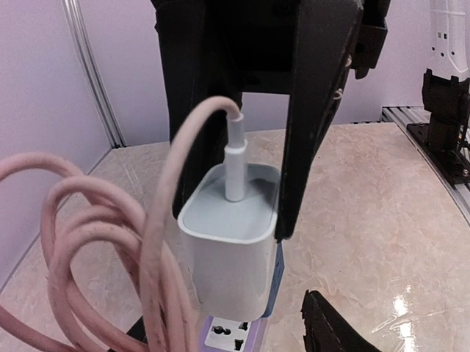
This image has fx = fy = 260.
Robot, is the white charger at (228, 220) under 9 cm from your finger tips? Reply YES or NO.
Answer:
YES
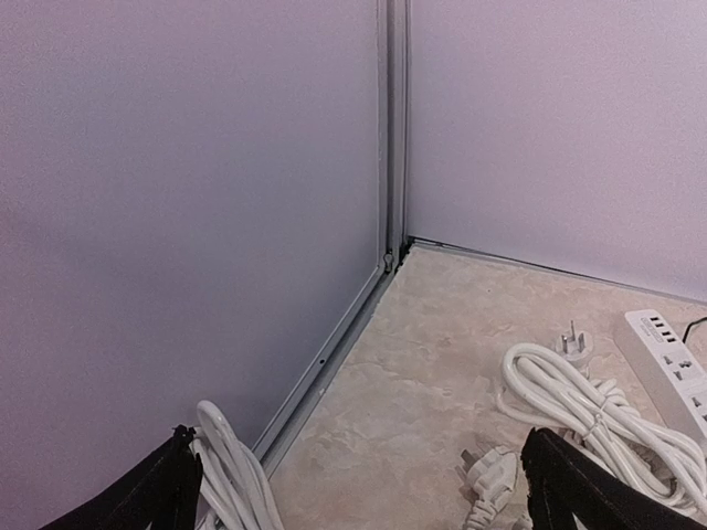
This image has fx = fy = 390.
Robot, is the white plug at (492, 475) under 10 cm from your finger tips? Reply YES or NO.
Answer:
NO
